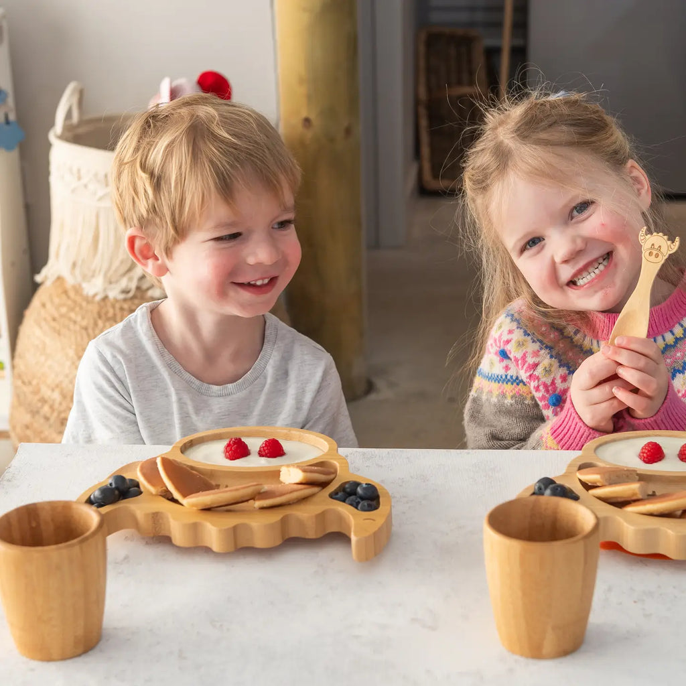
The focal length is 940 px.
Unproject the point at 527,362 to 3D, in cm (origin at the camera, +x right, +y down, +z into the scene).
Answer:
(25, 3, 129)

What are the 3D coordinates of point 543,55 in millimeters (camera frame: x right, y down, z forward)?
(1008, -1443, 4746)

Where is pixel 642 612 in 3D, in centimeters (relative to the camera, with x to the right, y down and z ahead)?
(22, 19, 68)

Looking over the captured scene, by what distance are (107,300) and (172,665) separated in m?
1.55

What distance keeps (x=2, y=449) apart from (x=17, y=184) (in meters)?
0.69

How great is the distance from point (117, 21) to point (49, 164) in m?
0.42

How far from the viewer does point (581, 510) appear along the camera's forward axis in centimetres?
65

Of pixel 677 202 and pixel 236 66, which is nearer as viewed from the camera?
pixel 236 66

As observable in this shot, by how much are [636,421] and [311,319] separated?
1528 millimetres

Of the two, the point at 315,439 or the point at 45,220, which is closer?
the point at 315,439

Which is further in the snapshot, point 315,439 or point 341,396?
point 341,396

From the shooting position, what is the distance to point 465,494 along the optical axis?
0.88 m

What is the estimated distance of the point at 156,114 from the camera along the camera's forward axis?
4.06ft

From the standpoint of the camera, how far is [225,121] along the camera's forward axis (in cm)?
119

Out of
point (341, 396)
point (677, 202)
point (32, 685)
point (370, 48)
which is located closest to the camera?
point (32, 685)

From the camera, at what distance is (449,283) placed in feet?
12.7

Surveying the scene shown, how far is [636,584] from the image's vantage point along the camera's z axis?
72 cm

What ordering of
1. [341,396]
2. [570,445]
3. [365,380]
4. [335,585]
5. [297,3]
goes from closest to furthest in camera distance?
[335,585] < [570,445] < [341,396] < [297,3] < [365,380]

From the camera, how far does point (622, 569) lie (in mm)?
740

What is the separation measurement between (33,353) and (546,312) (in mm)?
1314

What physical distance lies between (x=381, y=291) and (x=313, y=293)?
124 cm

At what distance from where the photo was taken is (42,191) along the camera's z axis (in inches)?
99.3

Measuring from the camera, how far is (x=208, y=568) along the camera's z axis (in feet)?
2.50
